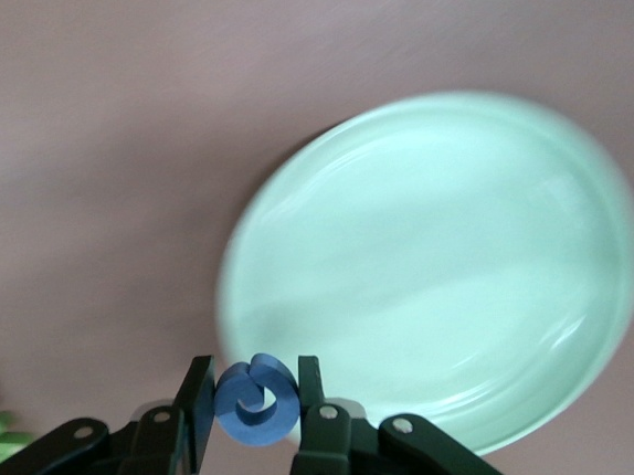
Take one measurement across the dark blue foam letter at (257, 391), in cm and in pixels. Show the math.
Physical size ≈ 3.0 cm
Edges: (257, 354), (257, 445)
Size in the image = 445 - 354 = 91 px
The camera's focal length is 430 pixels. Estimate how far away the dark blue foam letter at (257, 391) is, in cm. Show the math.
Depth = focal length × physical size / size in the image = 430 × 3.0 / 91 = 14.2 cm
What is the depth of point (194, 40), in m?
0.19
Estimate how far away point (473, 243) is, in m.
0.22
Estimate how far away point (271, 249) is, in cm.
21.6
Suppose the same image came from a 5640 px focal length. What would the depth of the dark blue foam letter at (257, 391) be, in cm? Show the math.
Depth = focal length × physical size / size in the image = 5640 × 3.0 / 91 = 185.9 cm
